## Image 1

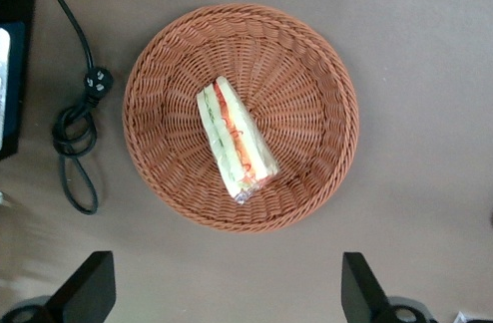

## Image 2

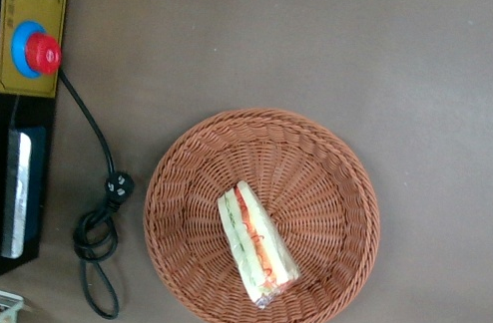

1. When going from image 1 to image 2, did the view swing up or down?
Up
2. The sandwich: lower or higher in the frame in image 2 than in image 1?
Lower
